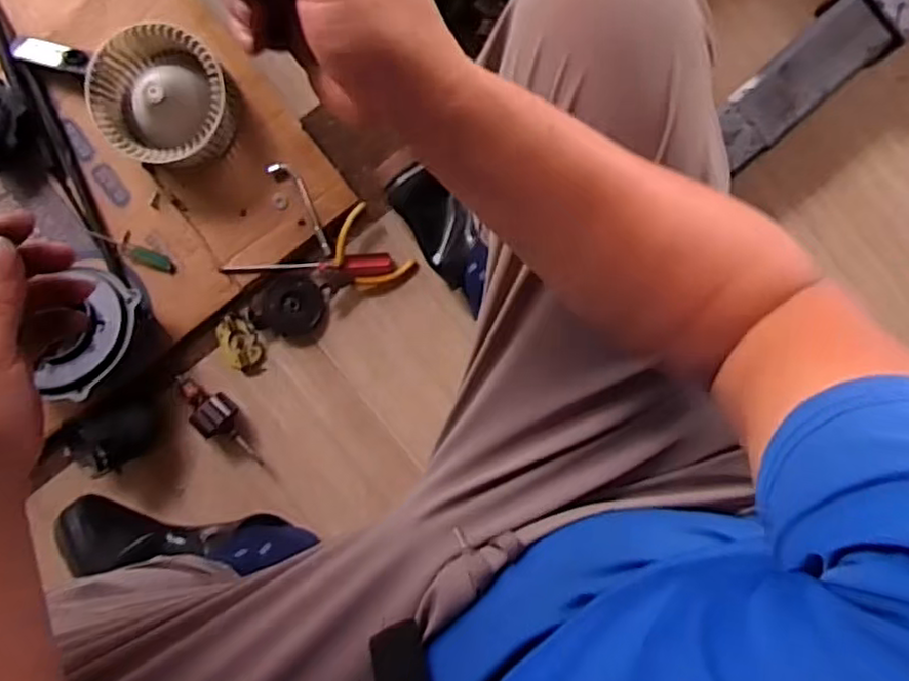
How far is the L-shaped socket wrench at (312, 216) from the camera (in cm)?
81.8
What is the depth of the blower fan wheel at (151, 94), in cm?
77.7
